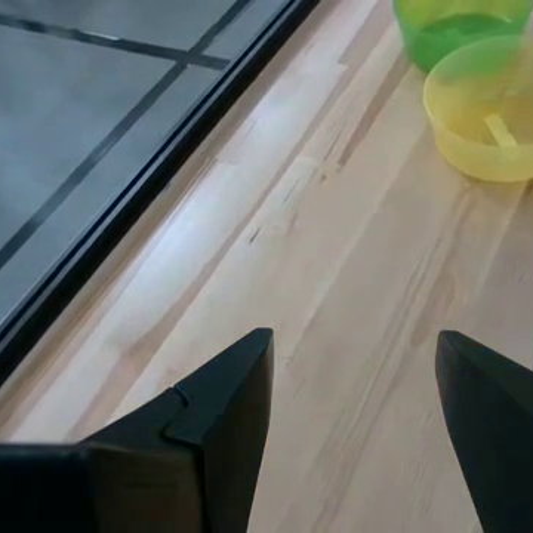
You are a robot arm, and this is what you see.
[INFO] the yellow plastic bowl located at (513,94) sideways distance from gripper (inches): 6 right
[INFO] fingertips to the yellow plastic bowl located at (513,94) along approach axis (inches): 12
